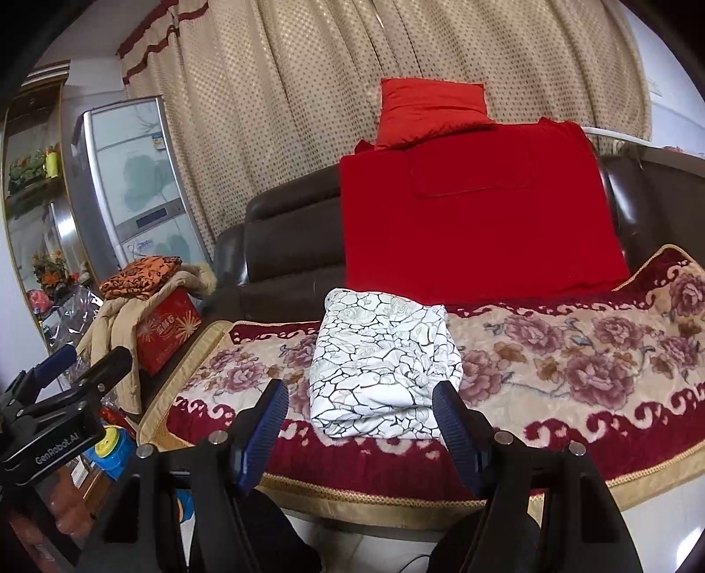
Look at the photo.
Operator: Can you tell how far the surface at (343, 293) is from the camera?
Robot: 0.63 meters.
Operator: Depth to the surface at (130, 319), please.
Robot: 0.60 meters.
Operator: How far do you reckon the surface at (376, 260) is from the surface at (293, 298)?
Robot: 0.32 meters.
Operator: How far is the surface at (439, 171) from me, looking through this camera?
Robot: 0.74 meters.
